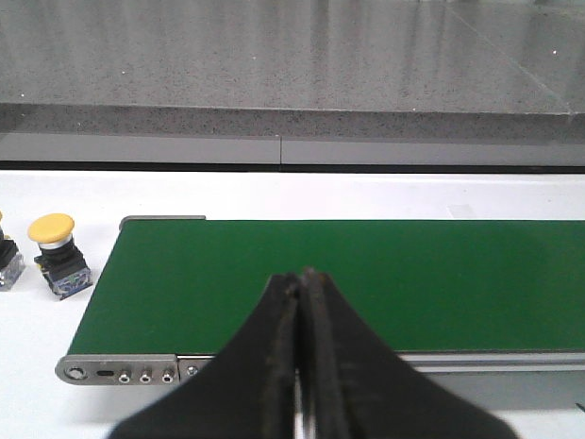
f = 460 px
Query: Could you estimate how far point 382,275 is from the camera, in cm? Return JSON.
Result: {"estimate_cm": 39.1}
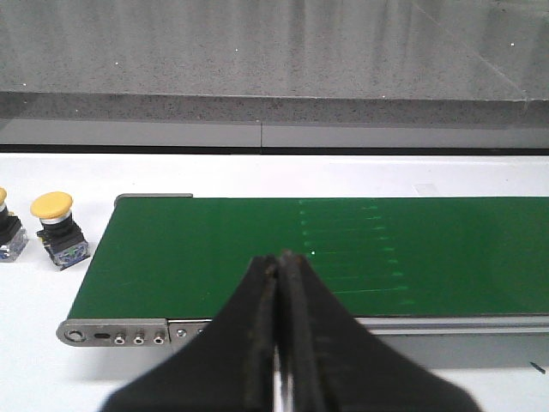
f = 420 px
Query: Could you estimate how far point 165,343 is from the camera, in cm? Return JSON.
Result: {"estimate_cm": 32.3}
